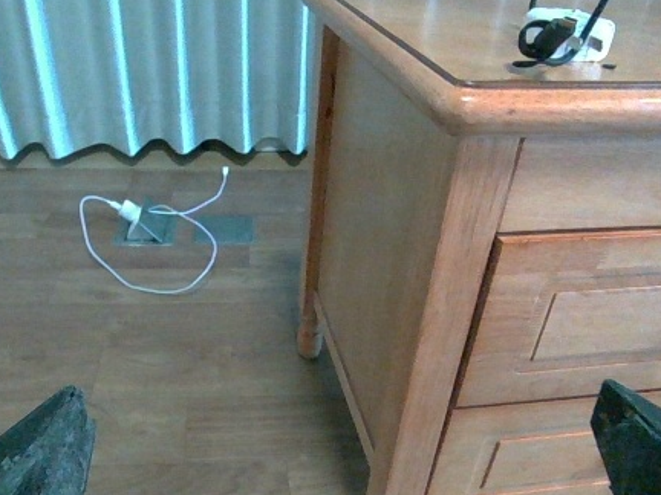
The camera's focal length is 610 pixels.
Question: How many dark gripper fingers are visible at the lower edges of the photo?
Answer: Two gripper fingers

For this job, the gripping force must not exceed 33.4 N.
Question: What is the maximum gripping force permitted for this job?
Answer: 33.4 N

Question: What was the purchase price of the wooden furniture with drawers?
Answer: Cannot be determined from the photo.

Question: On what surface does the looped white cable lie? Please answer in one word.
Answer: Floor

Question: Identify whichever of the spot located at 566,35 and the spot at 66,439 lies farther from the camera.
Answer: the spot located at 566,35

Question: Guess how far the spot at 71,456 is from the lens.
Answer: 9.0 centimeters

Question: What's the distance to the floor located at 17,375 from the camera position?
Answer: 85.0 centimeters

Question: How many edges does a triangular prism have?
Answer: Nine edges

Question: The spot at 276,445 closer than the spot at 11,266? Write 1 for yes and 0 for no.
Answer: 1

